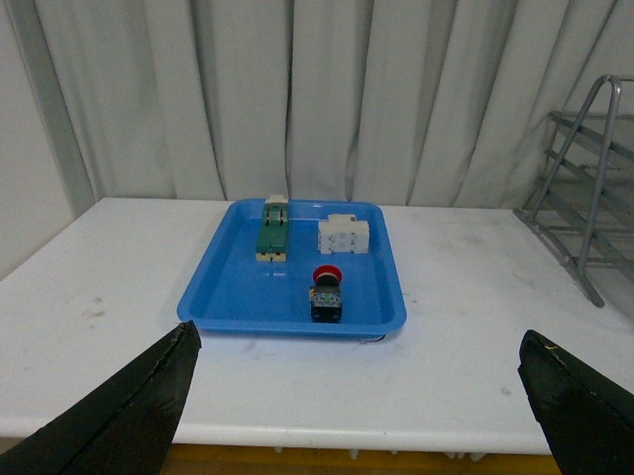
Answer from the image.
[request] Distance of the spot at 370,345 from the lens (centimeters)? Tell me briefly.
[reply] The z-distance from the camera to the spot at 370,345 is 45.1cm.
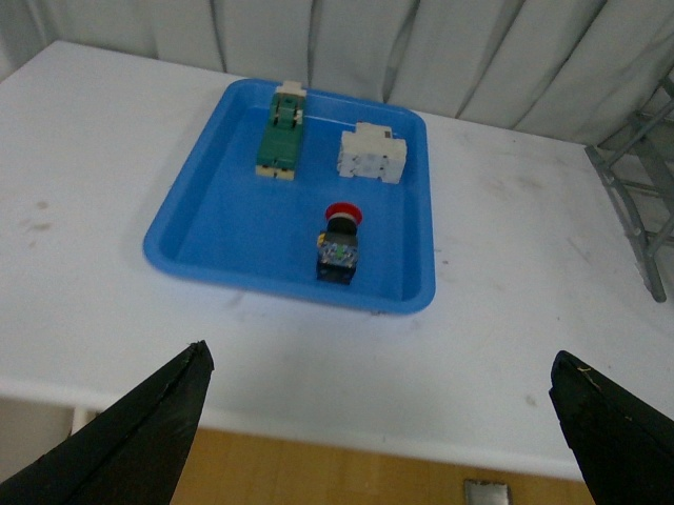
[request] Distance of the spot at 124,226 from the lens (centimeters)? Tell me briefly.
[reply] The z-distance from the camera to the spot at 124,226 is 40.9cm.
